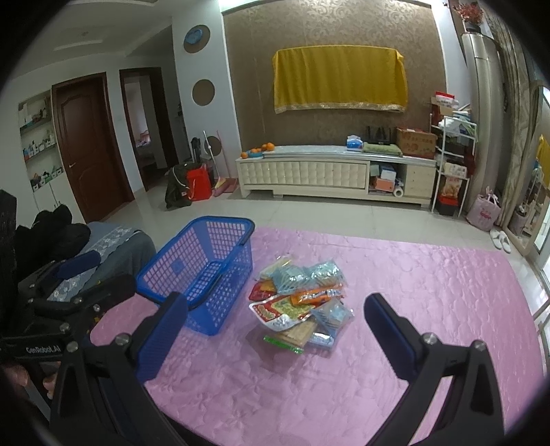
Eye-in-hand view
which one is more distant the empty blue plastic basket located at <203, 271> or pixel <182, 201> pixel <182, 201>
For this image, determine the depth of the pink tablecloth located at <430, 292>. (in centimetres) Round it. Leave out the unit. 36
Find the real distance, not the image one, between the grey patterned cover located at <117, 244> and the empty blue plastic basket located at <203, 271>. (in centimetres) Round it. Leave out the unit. 52
